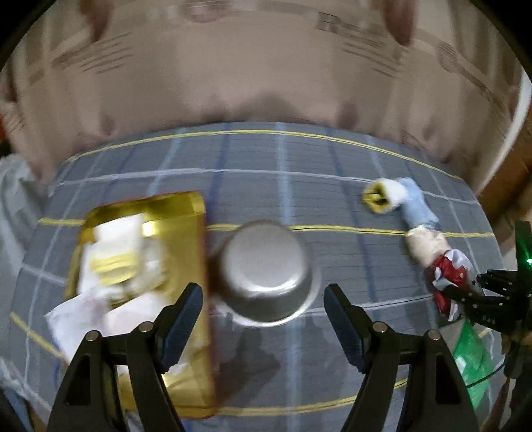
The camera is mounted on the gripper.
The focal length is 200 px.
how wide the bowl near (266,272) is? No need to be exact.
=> From the image, the width of the bowl near (266,272) is estimated at 10 cm.
